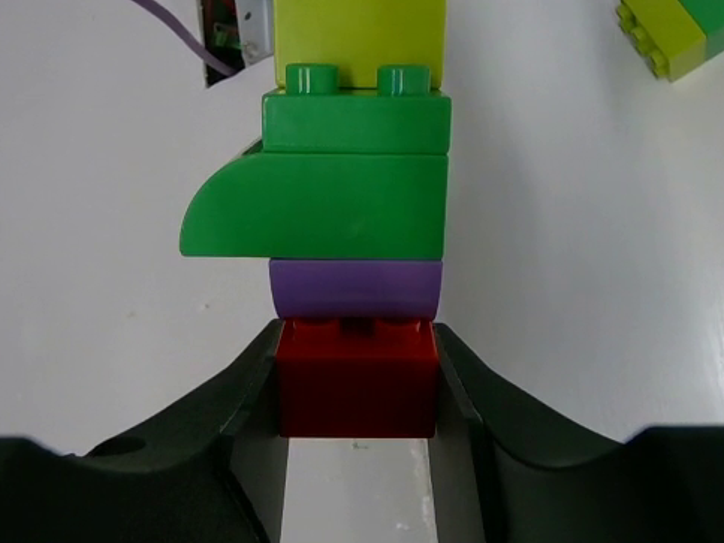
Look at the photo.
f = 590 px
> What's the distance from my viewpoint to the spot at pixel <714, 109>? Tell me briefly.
11.7 in.
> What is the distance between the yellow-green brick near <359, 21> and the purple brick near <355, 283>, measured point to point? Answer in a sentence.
It comes to 1.9 in.
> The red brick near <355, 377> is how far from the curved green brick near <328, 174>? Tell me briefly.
About 1.6 in.
